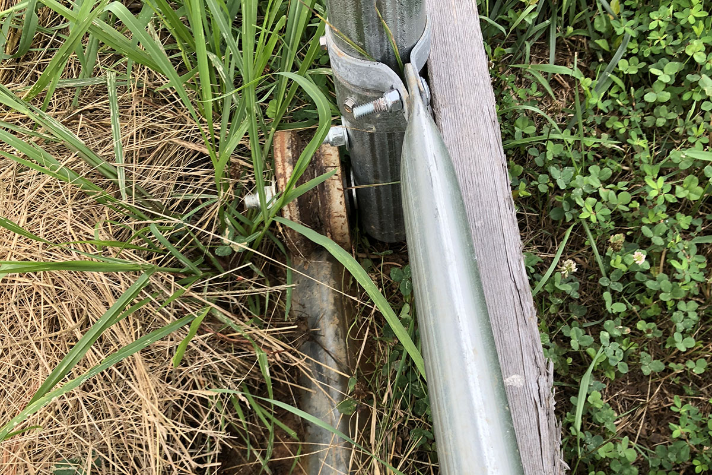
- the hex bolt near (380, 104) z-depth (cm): 32
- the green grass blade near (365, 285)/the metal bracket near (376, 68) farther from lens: green grass blade
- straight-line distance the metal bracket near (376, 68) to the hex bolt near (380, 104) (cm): 2
